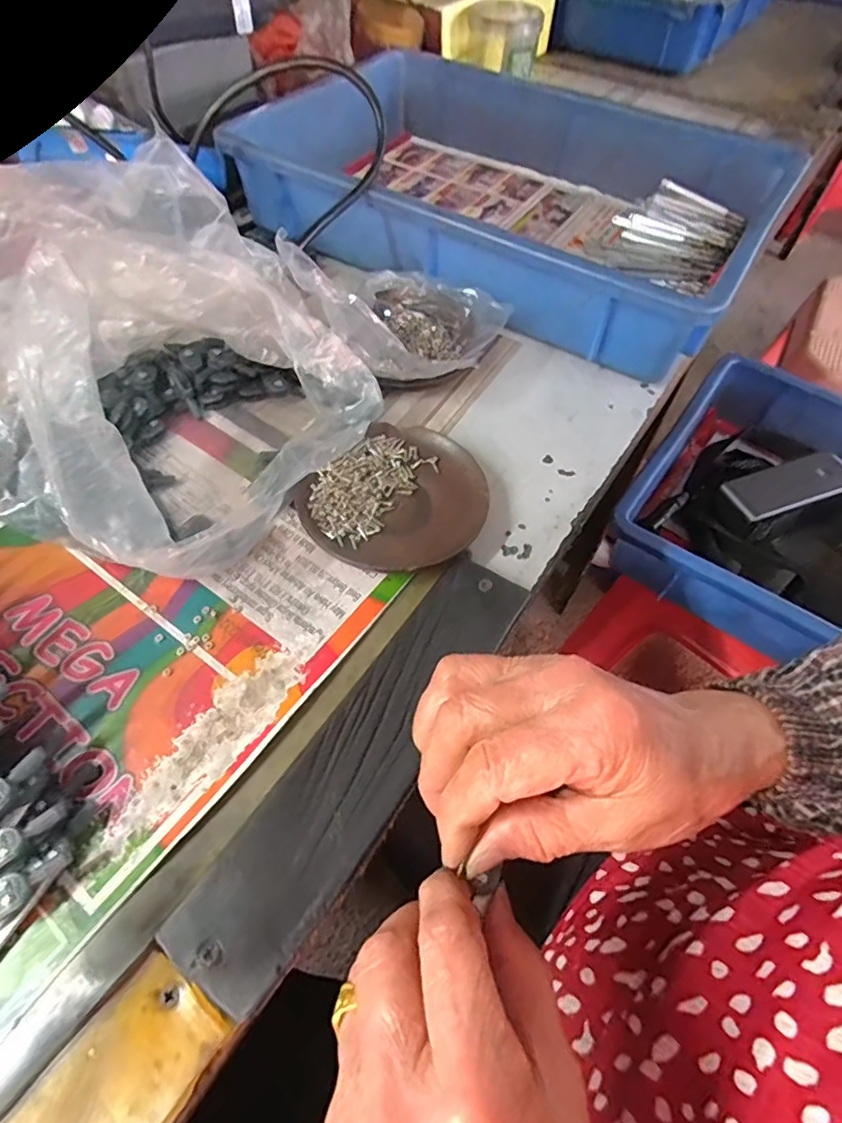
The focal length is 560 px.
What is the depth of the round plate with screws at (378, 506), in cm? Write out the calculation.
Endpoints: (293, 497), (489, 497)
Physical size: about 12.2 cm
Size in the image = 489 - 293 = 196 px
Depth = focal length * physical size / size in the image = 560 * 12.2 / 196 = 34.9 cm
